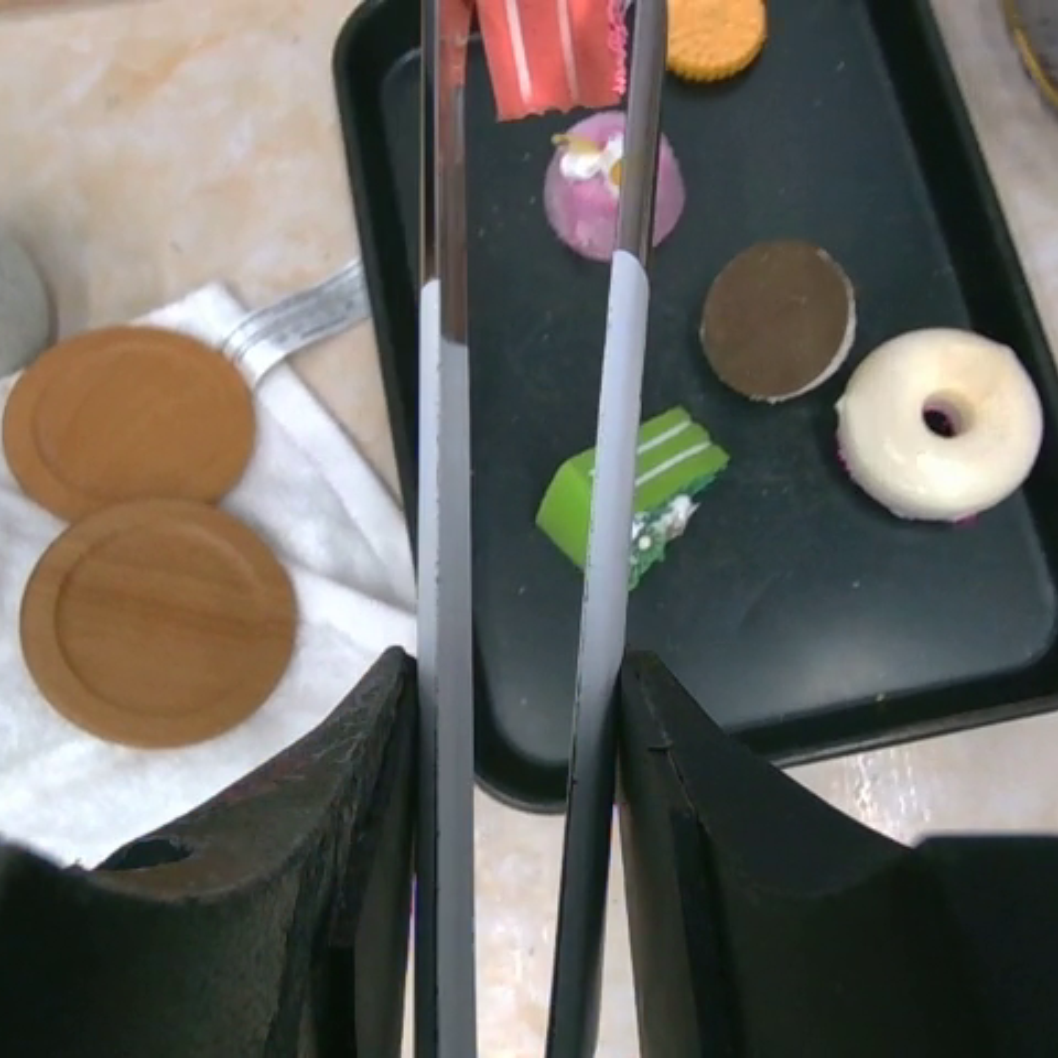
Q1. Looking from the camera, where would a wedge on the white doughnut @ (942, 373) stop it from drifting sideways into the orange biscuit, left or right?
A1. left

Q2. If someone pokes the right side of the orange biscuit from the camera's perspective, does it slide closer or farther with respect to the white doughnut?
A2. farther

Q3. Which way should the black tray @ (856, 629) slide to reach the nearer side edge of the photo, right or left?
A3. right

